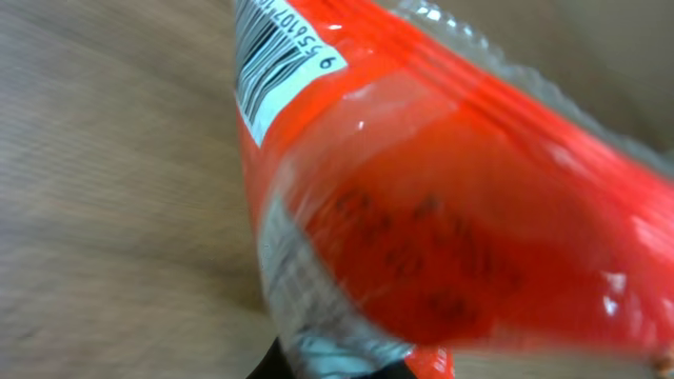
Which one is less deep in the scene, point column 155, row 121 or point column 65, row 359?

point column 65, row 359

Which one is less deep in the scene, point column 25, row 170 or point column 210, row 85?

point column 25, row 170

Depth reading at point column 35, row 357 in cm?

~8.9 cm

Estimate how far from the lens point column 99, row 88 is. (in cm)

~10.7 cm

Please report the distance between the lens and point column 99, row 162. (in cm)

~10.4 cm

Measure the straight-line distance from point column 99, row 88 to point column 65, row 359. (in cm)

~7.9 cm

